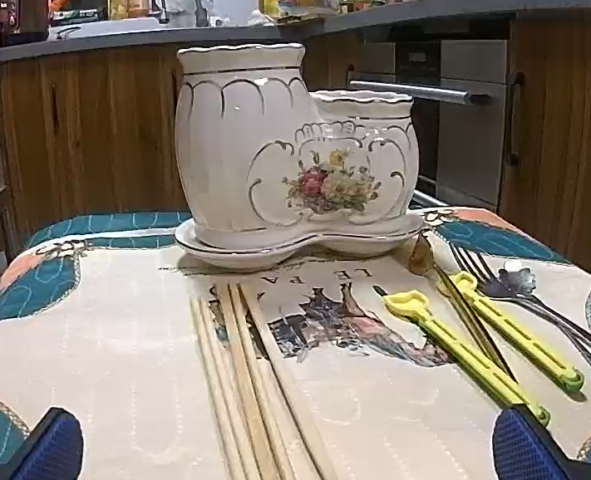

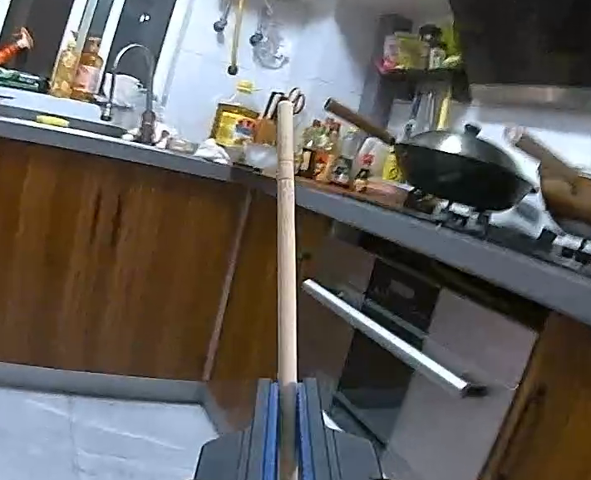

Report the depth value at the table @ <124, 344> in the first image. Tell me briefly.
Estimated at 25.4 cm.
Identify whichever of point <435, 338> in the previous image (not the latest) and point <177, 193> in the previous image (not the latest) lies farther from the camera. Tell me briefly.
Looks like point <177, 193> in the previous image (not the latest).
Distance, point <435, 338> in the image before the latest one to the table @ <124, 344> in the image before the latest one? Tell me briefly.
About 16.4 cm.
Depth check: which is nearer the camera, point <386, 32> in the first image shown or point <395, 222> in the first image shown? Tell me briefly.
Point <395, 222> in the first image shown, it seems.
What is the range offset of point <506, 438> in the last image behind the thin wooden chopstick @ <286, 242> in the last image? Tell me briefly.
Roughly 45.5 cm.
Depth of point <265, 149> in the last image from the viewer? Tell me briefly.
Point <265, 149> in the last image sits about 183.9 cm away.
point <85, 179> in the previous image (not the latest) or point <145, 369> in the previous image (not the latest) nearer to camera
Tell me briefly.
point <145, 369> in the previous image (not the latest)
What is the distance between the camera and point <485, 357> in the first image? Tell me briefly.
About 22.8 cm from the camera.
